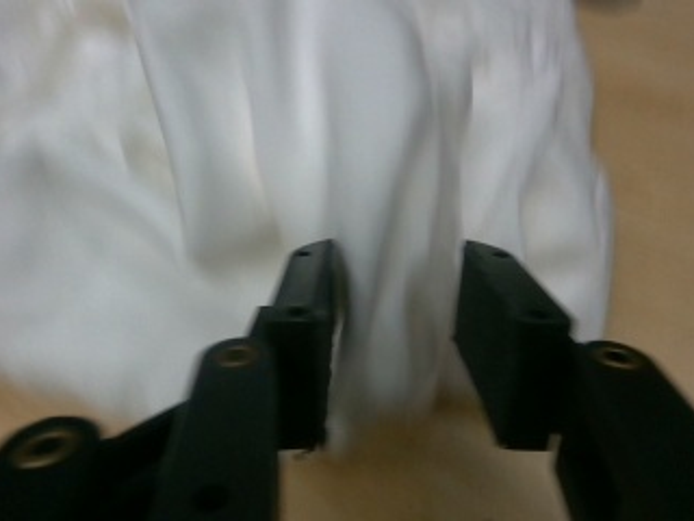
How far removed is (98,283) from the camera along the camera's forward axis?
0.576 ft

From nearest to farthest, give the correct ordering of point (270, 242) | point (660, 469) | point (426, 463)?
point (660, 469) < point (426, 463) < point (270, 242)

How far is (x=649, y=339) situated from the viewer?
0.166 metres

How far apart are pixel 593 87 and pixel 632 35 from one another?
0.210 ft

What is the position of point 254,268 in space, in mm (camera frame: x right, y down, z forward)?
(-34, 3, 174)

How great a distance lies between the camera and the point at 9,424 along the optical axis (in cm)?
15.2

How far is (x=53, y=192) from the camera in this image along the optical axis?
0.191 m

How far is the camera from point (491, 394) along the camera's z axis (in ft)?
0.277

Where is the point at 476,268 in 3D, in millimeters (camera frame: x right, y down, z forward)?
(26, 1, 93)

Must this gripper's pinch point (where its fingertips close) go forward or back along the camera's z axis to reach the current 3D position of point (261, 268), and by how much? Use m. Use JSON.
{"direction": "forward", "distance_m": 0.062}

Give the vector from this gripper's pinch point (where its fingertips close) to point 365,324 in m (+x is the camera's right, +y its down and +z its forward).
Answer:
(-0.005, 0.011, 0.020)

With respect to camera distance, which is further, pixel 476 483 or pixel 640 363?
pixel 476 483

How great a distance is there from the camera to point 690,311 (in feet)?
0.560

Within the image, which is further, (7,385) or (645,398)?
(7,385)

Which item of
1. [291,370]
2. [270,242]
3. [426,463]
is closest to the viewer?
[291,370]

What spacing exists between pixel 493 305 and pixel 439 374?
74 millimetres

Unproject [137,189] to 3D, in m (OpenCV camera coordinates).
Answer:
(-0.084, -0.028, 0.190)

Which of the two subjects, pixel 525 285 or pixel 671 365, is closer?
pixel 525 285

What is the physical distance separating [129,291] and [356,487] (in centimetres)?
10.5

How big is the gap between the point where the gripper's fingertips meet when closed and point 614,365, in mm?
53

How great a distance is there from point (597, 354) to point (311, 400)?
46mm

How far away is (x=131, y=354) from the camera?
0.161 metres

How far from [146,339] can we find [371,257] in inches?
3.40

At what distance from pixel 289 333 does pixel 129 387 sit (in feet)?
0.333

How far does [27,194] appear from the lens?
191 millimetres

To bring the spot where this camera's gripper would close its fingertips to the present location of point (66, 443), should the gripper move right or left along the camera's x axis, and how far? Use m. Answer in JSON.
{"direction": "left", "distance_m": 0.044}

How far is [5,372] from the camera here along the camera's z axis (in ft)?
0.531
